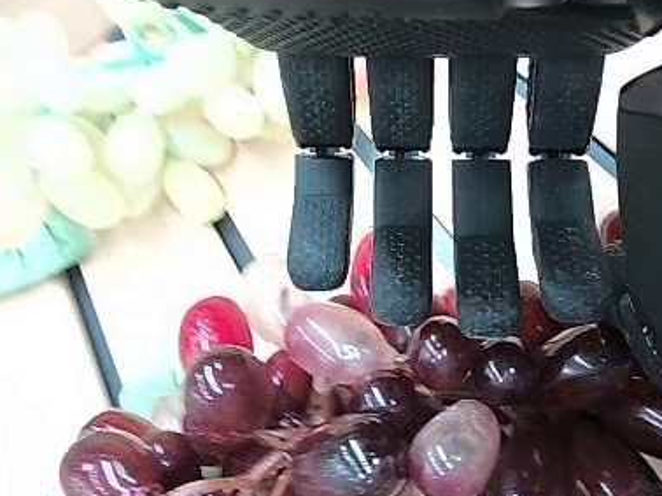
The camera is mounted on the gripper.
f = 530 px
Estimate the distance between the camera and pixel (177, 269).
a: 11.8 cm
b: 5.7 cm
c: 24.2 cm
d: 49.8 cm
Answer:
c
What's the range from the camera to pixel (265, 435)?
a: 20.7 cm
b: 10.4 cm
c: 14.7 cm
d: 29.2 cm
Answer:
c
If you measured straight from pixel (463, 414) to pixel (177, 269) with a ruler, what would you get?
a: 15.8 cm
b: 9.0 cm
Answer:
a
Camera-to-pixel (354, 475) range?
a: 11.5 cm
b: 5.9 cm
Answer:
a
